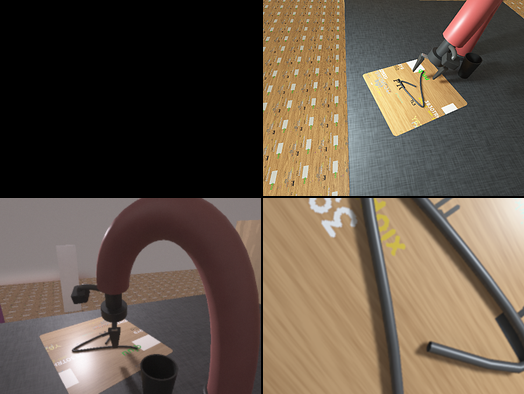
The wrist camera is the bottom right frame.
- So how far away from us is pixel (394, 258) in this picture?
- around 177 mm
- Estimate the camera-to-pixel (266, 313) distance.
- around 164 mm
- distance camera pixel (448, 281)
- around 185 mm
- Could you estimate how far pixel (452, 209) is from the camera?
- around 182 mm
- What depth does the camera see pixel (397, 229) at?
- around 176 mm
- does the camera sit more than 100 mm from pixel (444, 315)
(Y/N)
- Y
